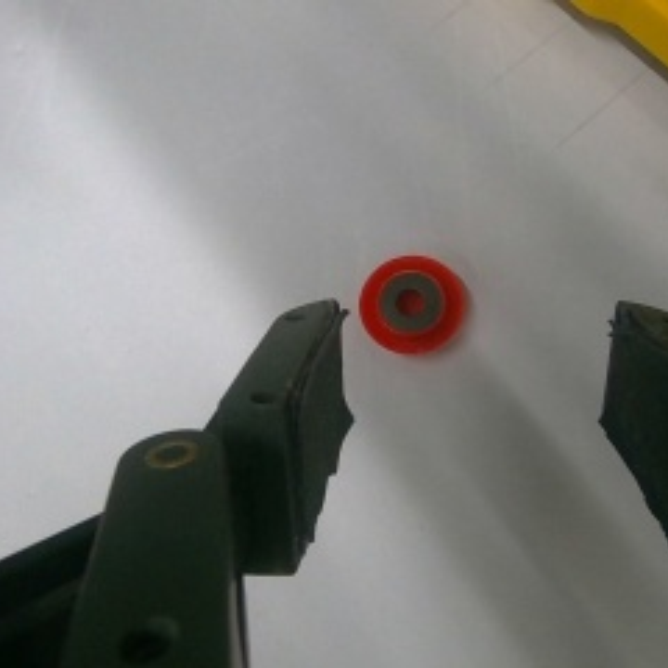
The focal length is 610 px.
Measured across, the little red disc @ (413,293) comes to 3 centimetres.
